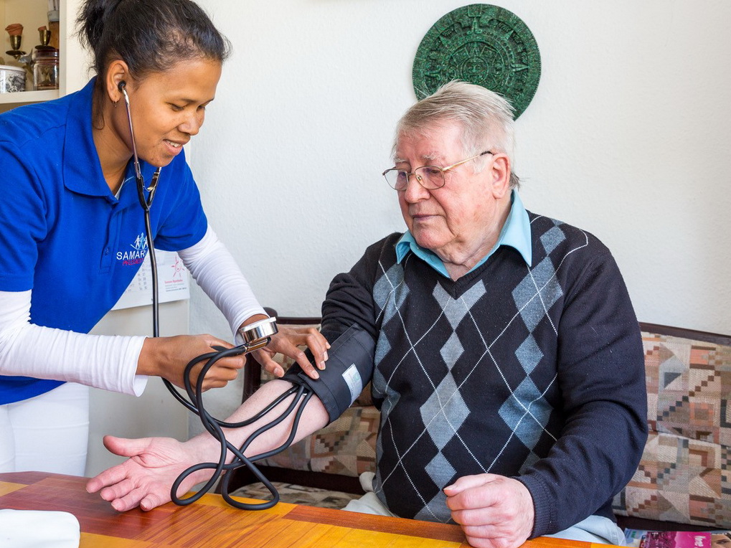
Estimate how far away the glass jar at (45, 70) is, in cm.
205.9
